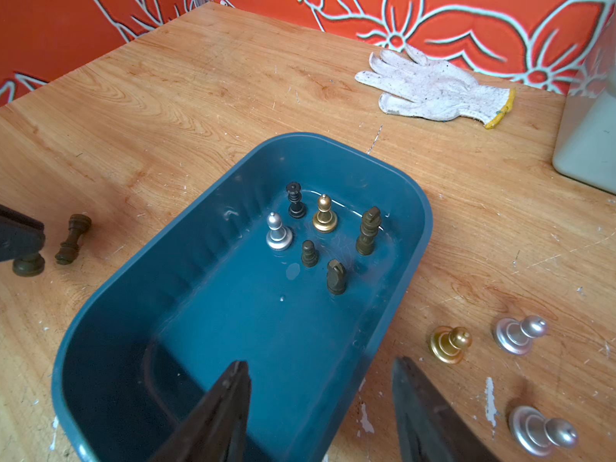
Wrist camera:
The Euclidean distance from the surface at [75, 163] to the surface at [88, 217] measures eleven centimetres.
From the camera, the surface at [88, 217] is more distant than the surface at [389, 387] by ten centimetres.
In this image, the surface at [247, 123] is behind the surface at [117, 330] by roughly eighteen centimetres.
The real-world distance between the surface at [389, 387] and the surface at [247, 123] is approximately thirty-four centimetres.
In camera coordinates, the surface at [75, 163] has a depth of thirty-five centimetres.
